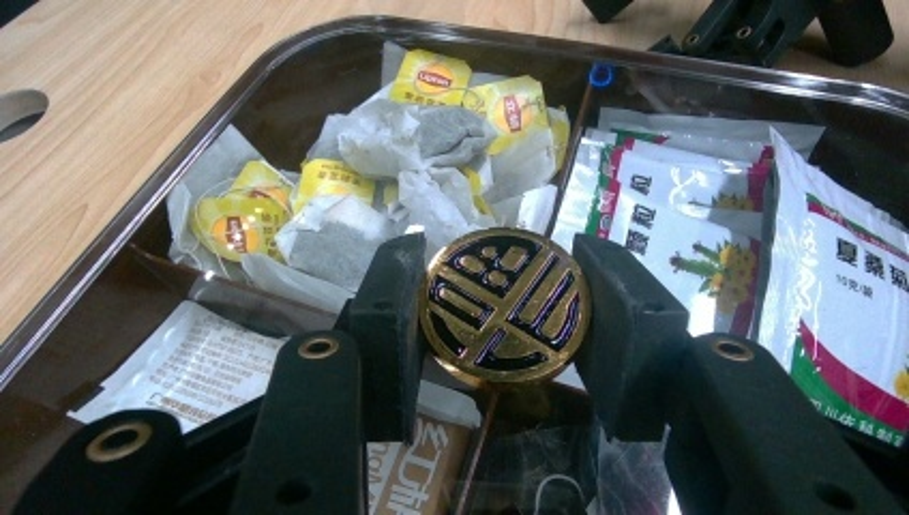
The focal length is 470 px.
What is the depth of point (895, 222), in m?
0.151
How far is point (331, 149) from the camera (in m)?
0.182
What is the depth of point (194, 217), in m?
0.150
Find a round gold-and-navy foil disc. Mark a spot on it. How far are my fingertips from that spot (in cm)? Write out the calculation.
Where the fingertips would meet: pixel (494, 288), depth ≈ 11.4 cm
Round gold-and-navy foil disc: pixel (502, 295), depth ≈ 7.8 cm
Ahead = object depth - fingertip depth = 7.8 - 11.4 = -3.6 cm
Right of the fingertips ≈ -0.2 cm
Down from the fingertips ≈ -0.1 cm
Total distance = sqrt(ahead^2 + right^2 + down^2) = sqrt((-3.6)^2 + (-0.2)^2 + (-0.1)^2) = 3.6 cm
